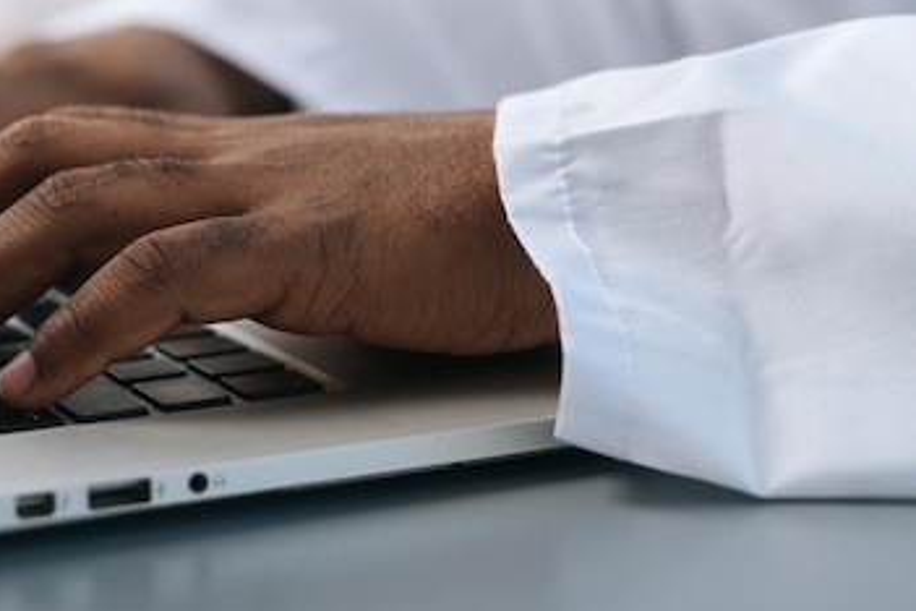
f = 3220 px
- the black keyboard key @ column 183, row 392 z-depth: 73 cm
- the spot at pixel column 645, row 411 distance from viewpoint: 68 cm
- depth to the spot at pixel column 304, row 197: 73 cm
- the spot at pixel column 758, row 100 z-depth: 71 cm
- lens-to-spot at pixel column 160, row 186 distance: 74 cm
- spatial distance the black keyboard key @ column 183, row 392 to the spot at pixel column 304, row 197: 5 cm
